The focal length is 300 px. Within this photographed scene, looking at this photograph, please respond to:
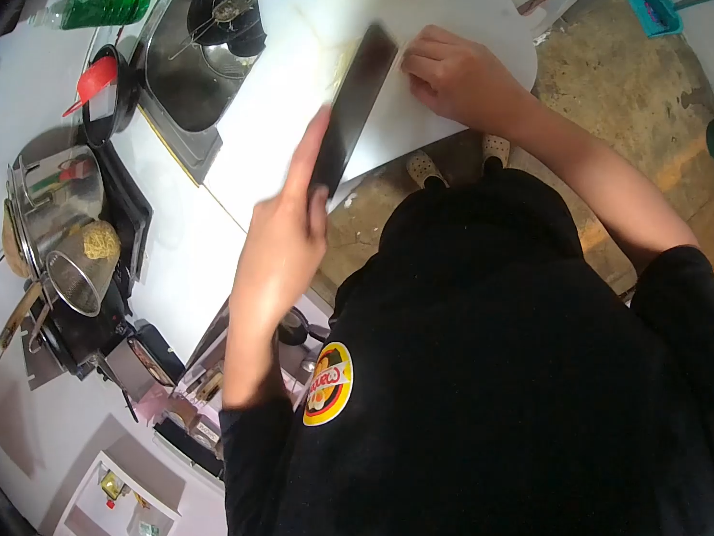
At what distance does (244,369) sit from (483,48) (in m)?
0.348

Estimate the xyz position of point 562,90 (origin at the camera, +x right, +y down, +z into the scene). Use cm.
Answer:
(75.2, -68.5, 76.8)

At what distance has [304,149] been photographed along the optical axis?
201 mm

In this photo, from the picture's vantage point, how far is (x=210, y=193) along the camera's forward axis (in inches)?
15.90

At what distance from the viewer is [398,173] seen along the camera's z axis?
1.168m

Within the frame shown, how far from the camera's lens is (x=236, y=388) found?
26.7 cm

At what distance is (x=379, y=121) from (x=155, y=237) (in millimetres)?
509

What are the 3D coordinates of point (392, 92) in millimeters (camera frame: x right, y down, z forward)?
(30, -168, 248)

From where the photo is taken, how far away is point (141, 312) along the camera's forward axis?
716 millimetres

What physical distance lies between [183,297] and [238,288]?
0.465 m

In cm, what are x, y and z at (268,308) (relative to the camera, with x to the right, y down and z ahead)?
(-6.9, 3.1, 22.3)

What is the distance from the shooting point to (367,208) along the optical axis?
51.64 inches

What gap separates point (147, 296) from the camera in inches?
25.45

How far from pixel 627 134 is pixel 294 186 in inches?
52.49

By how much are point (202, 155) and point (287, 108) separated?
17.8 cm

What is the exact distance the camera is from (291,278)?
0.722 ft

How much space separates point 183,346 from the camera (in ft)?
2.330
